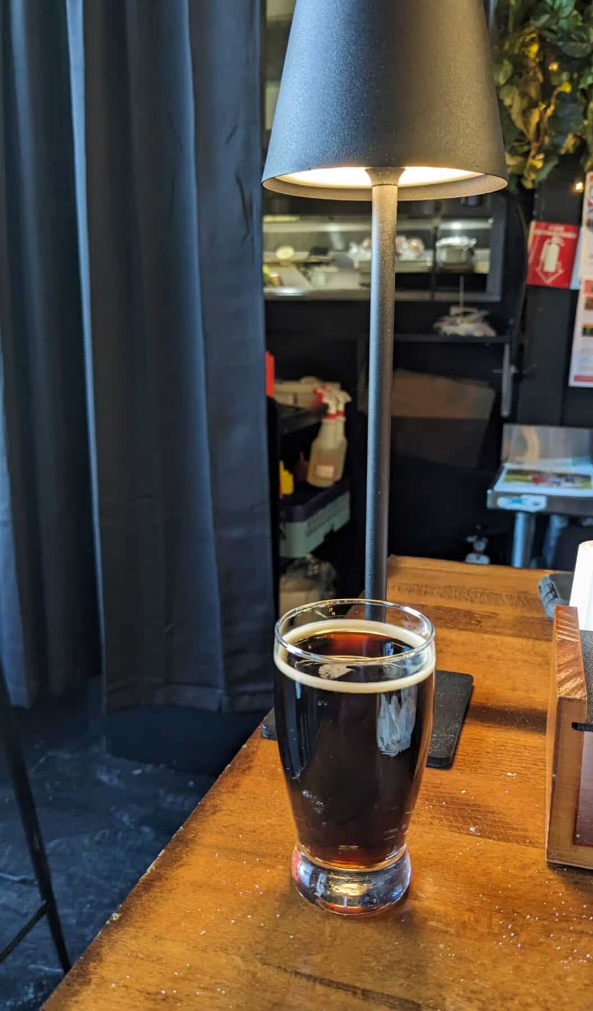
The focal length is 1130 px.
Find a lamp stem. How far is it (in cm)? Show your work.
Location: (380, 390)
Opposite edges: (374, 600), (386, 184)
Size in the image = sqrt((386 - 374)^2 + (600 - 184)^2) = 416 px
True size: about 22.5 cm
Depth = focal length * true size / size in the image = 1130 * 22.5 / 416 = 61.1 cm
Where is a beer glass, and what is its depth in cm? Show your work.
Location: (352, 744)
Opposite edges: (350, 914), (359, 599)
Size in the image = sqrt((359 - 350)^2 + (914 - 599)^2) = 315 px
True size: about 14.8 cm
Depth = focal length * true size / size in the image = 1130 * 14.8 / 315 = 53.1 cm
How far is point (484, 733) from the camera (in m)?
0.627
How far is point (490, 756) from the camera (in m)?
0.613
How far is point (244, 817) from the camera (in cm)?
57.6
